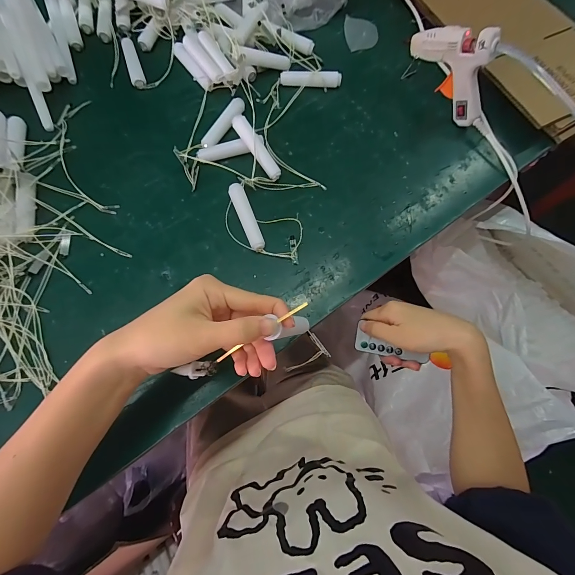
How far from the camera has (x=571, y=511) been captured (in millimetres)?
1484

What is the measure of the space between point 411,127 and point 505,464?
44.6 centimetres

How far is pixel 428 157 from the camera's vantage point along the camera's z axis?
0.439 m

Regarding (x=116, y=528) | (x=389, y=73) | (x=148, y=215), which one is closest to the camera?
(x=148, y=215)

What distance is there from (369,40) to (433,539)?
0.663 meters

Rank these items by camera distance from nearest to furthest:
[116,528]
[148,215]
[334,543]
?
[334,543] < [148,215] < [116,528]

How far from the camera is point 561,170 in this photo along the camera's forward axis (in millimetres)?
1292

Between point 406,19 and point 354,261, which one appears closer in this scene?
point 354,261

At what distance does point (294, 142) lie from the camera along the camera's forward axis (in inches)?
17.14

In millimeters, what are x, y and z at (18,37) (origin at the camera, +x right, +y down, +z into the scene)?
(-358, -332, 405)

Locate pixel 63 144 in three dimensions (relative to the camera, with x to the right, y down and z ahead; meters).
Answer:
(-0.293, -0.187, 0.398)

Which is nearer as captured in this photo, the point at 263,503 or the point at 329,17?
the point at 263,503

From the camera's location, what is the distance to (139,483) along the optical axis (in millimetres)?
865

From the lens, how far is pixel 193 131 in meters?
0.432

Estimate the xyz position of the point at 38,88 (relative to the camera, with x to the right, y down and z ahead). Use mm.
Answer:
(-336, -269, 411)

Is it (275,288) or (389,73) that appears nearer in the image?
(275,288)

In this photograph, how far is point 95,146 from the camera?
0.416 metres

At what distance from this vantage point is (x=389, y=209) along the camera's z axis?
0.411 m

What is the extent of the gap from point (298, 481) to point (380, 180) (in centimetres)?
39.9

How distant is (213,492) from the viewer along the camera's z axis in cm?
42.3

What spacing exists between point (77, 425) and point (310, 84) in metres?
0.508

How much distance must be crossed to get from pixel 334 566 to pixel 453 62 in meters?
0.572

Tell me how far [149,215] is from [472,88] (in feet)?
1.528
